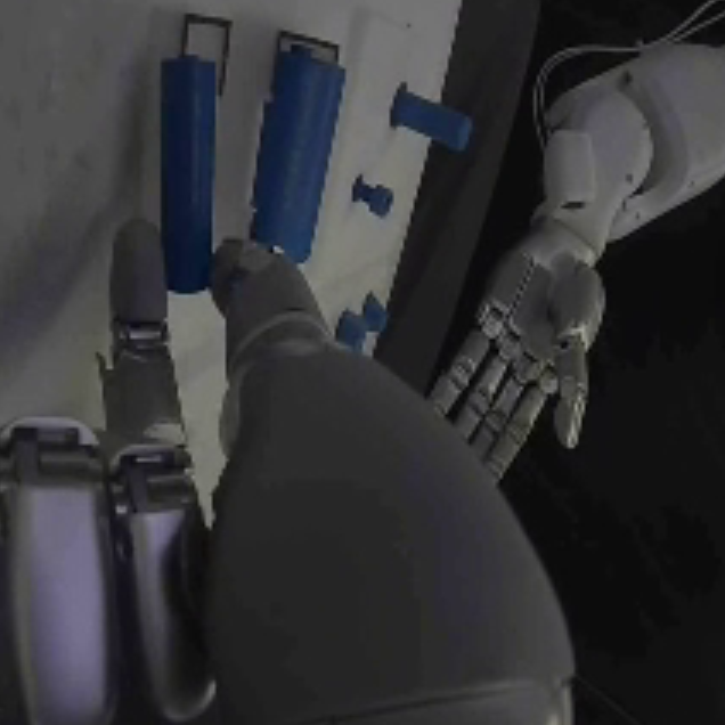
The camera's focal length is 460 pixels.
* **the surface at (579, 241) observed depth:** 41.2 cm.
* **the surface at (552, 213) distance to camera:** 41.9 cm.
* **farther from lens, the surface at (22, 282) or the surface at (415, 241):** The surface at (415, 241).
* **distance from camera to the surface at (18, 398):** 11.1 cm.
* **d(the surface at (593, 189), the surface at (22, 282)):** 43.3 cm.
